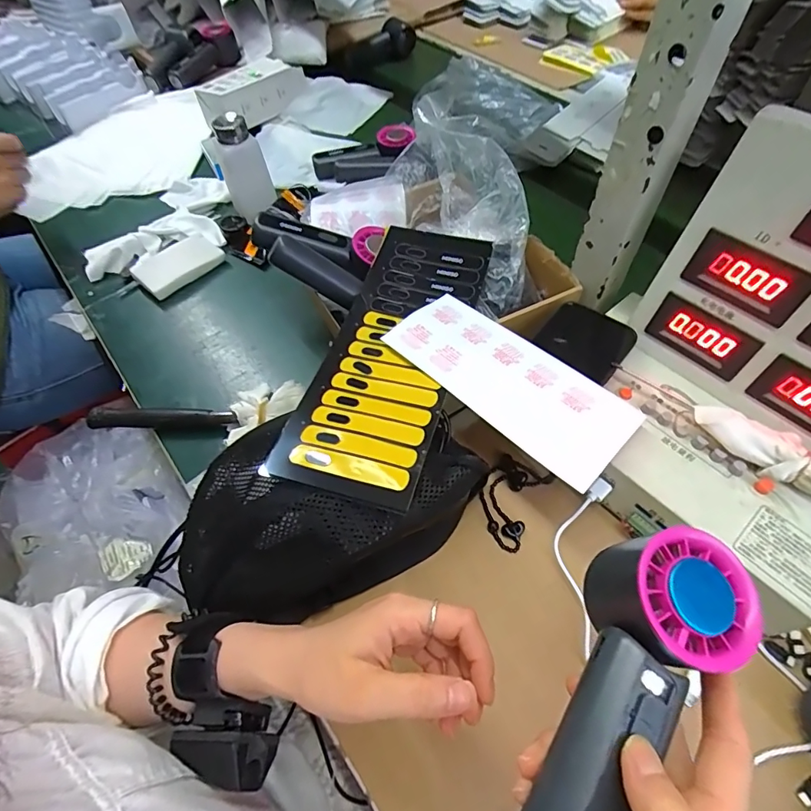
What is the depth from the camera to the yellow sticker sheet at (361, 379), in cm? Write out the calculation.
Edge pixels: (392, 226), (392, 510)
Physical size across the line of sight ≈ 25.3 cm
Size in the image = 510 − 226 = 284 px
Focal length ≈ 460 px
Depth = focal length × physical size / size in the image = 460 × 25.3 / 284 = 41.0 cm
